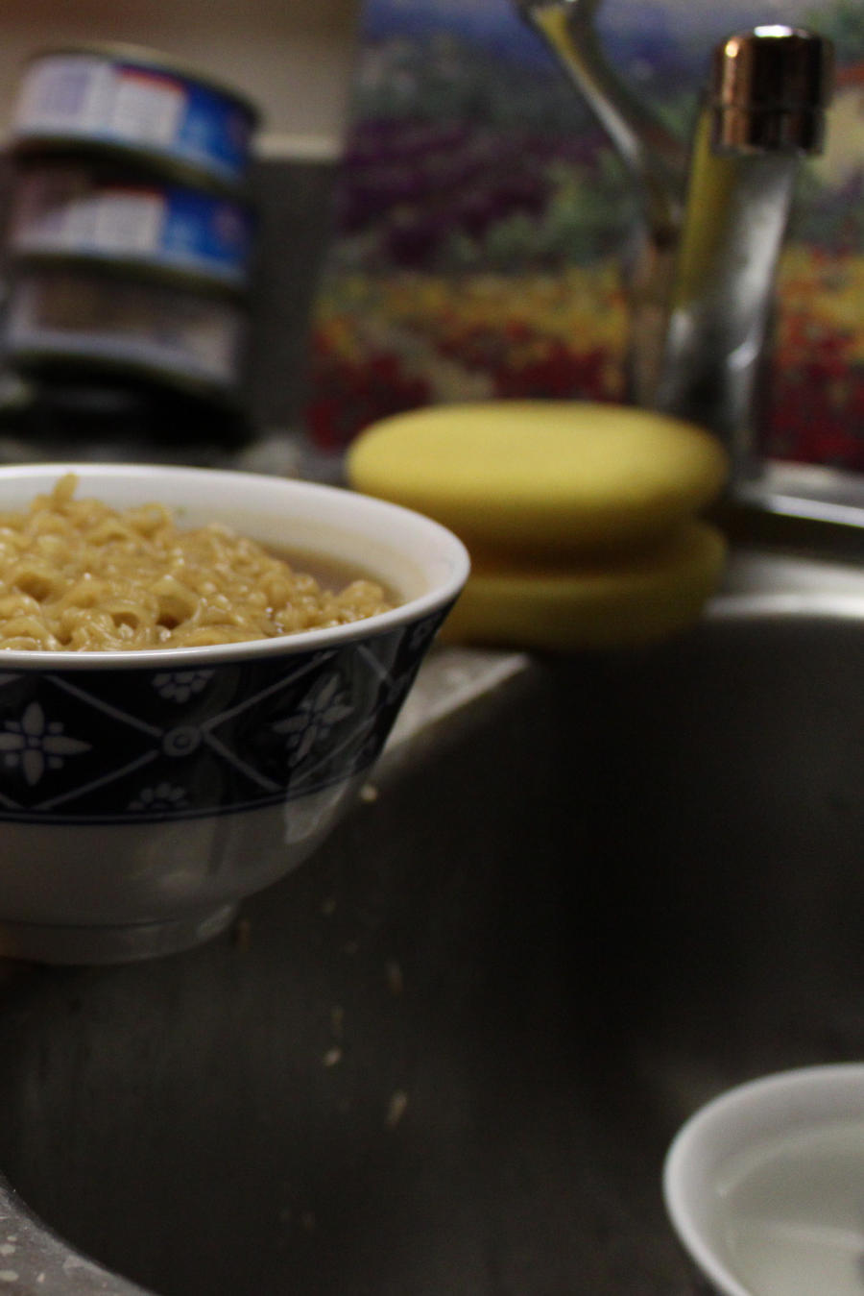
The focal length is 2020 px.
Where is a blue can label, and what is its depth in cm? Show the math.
Pixel: (135, 113)
Endpoints: (23, 87), (249, 139)
Size in pixels = √((249 - 23)² + (139 - 87)²) = 232 px
Physical size ≈ 8.6 cm
Depth = focal length × physical size / size in pixels = 2020 × 8.6 / 232 = 74.9 cm
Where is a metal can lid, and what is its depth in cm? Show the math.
Pixel: (152, 63)
Endpoints: (33, 51), (258, 108)
Size in pixels = √((258 - 33)² + (108 - 51)²) = 232 px
Physical size ≈ 8.6 cm
Depth = focal length × physical size / size in pixels = 2020 × 8.6 / 232 = 74.9 cm
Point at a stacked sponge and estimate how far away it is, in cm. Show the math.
Pixel: (560, 515)
Endpoints: (349, 450), (720, 567)
Size in pixels = √((720 - 349)² + (567 - 450)²) = 389 px
Physical size ≈ 11.1 cm
Depth = focal length × physical size / size in pixels = 2020 × 11.1 / 389 = 57.6 cm
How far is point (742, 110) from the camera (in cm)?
54.9
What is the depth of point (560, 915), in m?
0.597
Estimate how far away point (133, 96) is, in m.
0.748
